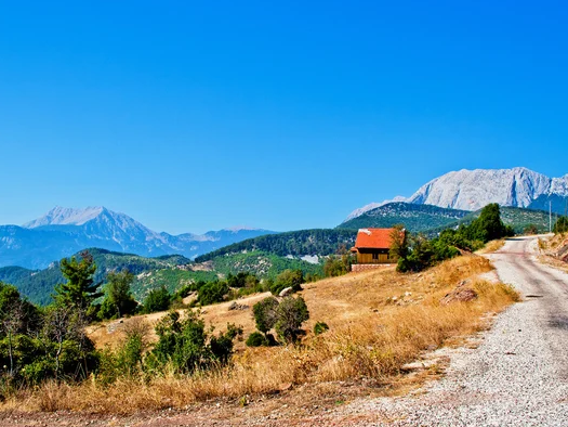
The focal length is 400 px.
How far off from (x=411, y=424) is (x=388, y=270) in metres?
46.9

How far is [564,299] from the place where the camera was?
1658 centimetres

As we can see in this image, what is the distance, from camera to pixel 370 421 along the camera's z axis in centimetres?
583

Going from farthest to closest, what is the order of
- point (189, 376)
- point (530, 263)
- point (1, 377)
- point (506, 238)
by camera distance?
1. point (506, 238)
2. point (530, 263)
3. point (1, 377)
4. point (189, 376)

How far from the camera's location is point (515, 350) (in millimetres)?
9288

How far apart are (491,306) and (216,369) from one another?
11138mm

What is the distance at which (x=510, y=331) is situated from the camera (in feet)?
37.5

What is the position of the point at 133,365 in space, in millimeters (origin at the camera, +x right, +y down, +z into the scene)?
(-5918, 5991, 15841)

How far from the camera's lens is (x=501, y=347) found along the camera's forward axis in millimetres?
9695

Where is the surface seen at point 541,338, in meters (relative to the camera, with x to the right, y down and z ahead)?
(6.63, 3.22, 10.31)

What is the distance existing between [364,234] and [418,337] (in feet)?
187

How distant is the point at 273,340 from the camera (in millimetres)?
35187

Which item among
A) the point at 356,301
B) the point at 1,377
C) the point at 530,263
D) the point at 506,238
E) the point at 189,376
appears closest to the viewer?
the point at 189,376

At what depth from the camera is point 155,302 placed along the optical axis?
76.9 m

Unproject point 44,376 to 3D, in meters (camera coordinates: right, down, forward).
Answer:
(-7.64, 5.21, 12.87)

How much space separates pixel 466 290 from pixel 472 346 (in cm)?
970

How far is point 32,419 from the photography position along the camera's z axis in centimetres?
857

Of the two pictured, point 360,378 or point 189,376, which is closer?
point 360,378

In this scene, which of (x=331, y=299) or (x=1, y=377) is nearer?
(x=1, y=377)

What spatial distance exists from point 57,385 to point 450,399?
10309 millimetres

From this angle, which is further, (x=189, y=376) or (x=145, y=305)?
(x=145, y=305)

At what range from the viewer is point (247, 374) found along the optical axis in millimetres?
8890

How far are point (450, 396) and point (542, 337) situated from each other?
5555 millimetres
